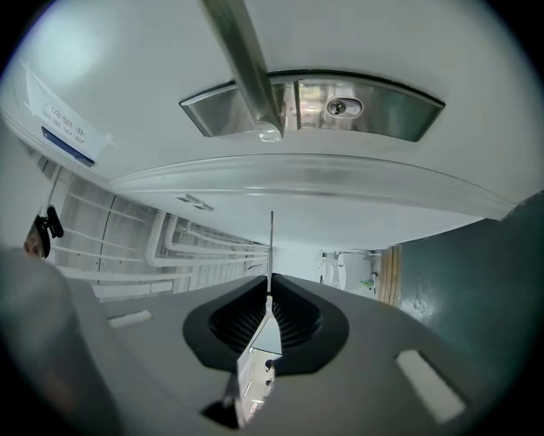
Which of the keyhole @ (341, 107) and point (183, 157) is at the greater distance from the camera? My answer is point (183, 157).
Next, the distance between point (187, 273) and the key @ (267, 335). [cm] That's roughly 145.2 cm.
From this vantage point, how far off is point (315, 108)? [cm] It's roughly 12.0 cm from the lens.
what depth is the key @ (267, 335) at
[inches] Estimated at 62.9 in.
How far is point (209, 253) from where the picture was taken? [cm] The camera is 181.0 cm from point (209, 253).
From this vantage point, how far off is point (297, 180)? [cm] Maybe 26.2 cm.
